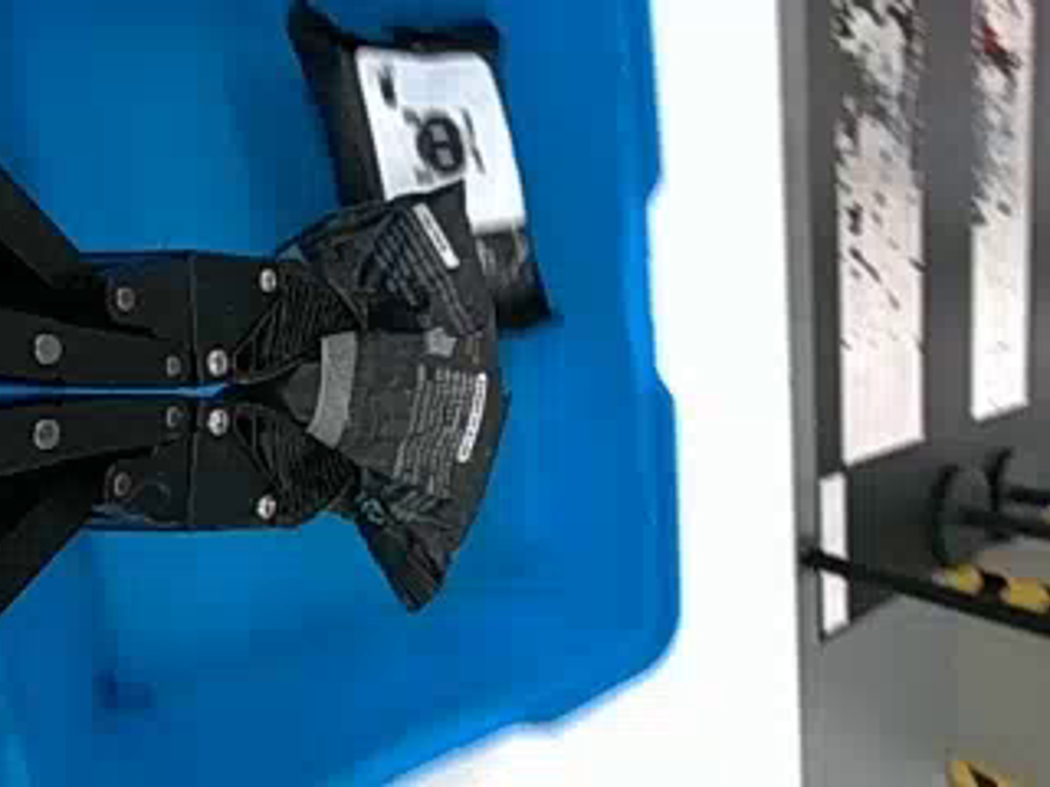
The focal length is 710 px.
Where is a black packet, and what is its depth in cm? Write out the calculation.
Position in the image: (405, 93)
Edges: (335, 179), (509, 145)
Size in the image = sqrt((509 - 335)^2 + (179 - 145)^2) = 177 px
Physical size: about 6.7 cm
Distance = focal length * physical size / size in the image = 710 * 6.7 / 177 = 26.9 cm
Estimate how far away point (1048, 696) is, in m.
2.041
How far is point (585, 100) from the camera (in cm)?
28.6
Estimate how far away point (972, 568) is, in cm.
224.6
